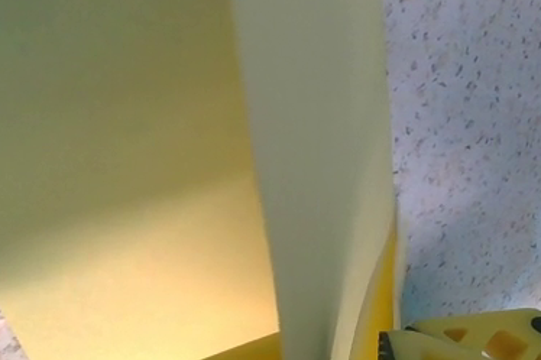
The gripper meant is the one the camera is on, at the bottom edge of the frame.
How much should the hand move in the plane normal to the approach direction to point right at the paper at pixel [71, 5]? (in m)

left 0.044 metres, up 0.053 metres

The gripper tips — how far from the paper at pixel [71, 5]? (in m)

0.072 metres

